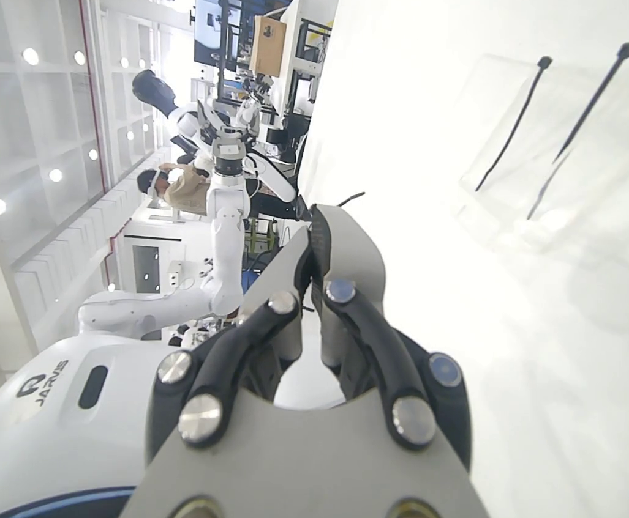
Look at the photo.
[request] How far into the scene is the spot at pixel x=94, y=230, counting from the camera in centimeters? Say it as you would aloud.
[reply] Four hundred twenty-three centimetres
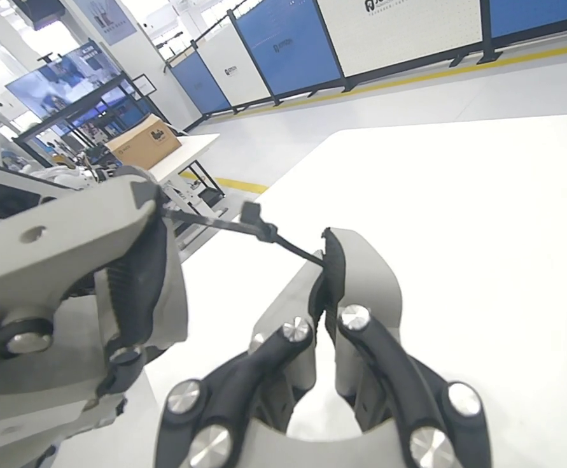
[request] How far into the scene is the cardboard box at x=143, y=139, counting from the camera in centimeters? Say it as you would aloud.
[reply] One hundred eighty-nine centimetres
